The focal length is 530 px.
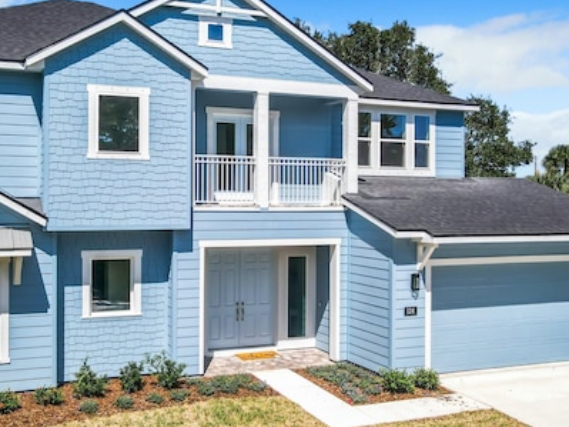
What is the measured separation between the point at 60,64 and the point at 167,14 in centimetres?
316

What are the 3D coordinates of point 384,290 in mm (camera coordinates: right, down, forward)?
(2092, 1642, 11787)

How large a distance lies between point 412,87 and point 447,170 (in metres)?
2.88

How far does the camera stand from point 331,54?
43.4 feet

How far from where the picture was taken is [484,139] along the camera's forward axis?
3936 cm

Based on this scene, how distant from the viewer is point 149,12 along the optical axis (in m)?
11.8

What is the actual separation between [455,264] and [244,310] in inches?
203

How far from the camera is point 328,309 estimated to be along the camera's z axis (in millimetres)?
13544

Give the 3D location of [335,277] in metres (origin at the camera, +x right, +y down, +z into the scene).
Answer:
(1.18, 1.52, 12.96)

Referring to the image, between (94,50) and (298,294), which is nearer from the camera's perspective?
(94,50)

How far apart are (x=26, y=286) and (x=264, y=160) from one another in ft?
19.0

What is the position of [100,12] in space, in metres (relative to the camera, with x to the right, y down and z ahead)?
(-4.86, -5.33, 13.52)

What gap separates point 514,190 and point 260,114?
808cm

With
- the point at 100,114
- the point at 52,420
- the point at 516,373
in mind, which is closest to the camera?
the point at 52,420

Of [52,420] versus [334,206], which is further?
[334,206]

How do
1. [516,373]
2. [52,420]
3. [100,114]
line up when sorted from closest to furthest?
1. [52,420]
2. [100,114]
3. [516,373]

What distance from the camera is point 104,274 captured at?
11128 mm

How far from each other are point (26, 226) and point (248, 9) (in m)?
7.18

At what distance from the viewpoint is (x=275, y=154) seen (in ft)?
45.8

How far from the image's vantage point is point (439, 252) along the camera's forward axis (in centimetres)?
1204

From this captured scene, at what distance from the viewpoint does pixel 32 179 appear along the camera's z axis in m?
10.6

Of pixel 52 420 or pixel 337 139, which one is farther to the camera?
pixel 337 139

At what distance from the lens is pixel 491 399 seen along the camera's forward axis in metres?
10.9
